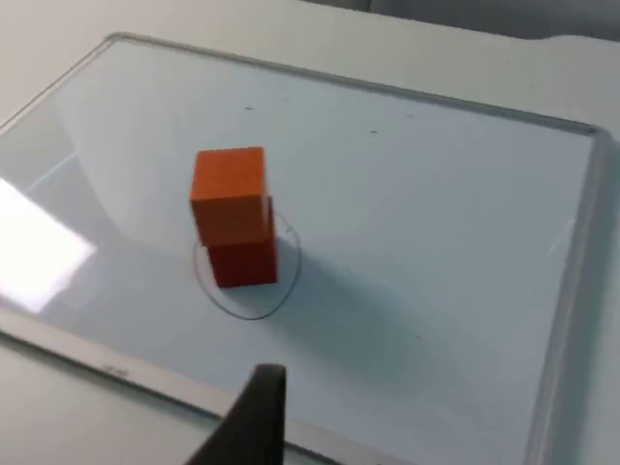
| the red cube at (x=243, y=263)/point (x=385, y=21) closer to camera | The red cube at (x=243, y=263) |
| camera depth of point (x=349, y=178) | 549 mm |
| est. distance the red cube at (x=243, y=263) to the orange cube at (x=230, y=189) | 71 mm |
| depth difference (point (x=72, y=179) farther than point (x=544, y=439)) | 188 mm |
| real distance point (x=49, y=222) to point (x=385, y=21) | 469 mm |
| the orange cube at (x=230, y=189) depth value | 398 mm |
